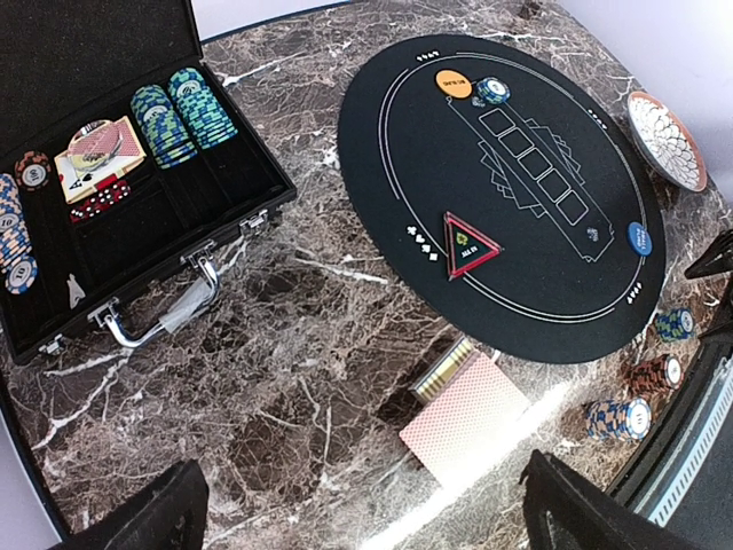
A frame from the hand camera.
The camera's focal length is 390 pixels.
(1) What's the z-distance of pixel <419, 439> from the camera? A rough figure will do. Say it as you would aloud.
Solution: twenty-eight centimetres
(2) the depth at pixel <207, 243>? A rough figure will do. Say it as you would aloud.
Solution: thirty-one centimetres
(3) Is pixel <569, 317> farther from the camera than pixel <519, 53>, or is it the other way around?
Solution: pixel <519, 53>
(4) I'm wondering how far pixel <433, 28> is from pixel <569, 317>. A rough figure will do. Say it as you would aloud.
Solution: forty-five centimetres
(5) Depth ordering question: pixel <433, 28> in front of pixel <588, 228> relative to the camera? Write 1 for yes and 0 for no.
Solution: 0
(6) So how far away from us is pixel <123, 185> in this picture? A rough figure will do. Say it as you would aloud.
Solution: thirty-two centimetres
